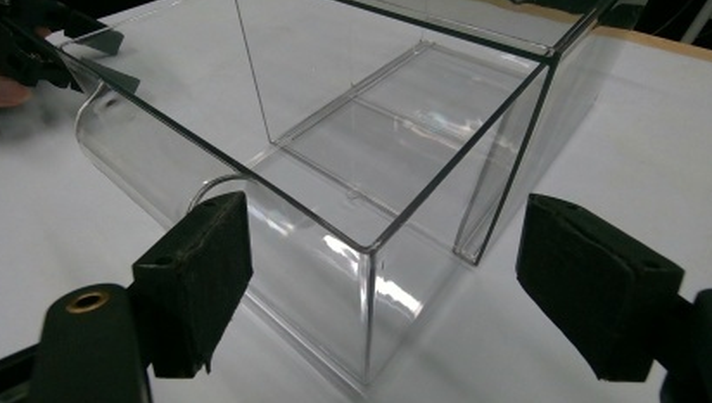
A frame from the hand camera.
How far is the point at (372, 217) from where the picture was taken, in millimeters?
214 mm.
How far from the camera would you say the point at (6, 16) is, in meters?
0.256 m.
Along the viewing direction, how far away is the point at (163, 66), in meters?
0.197 m.
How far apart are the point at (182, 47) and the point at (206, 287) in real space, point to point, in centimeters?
16.8 cm.
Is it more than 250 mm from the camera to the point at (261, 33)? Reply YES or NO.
NO.
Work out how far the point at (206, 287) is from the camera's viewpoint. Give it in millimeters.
72 mm.
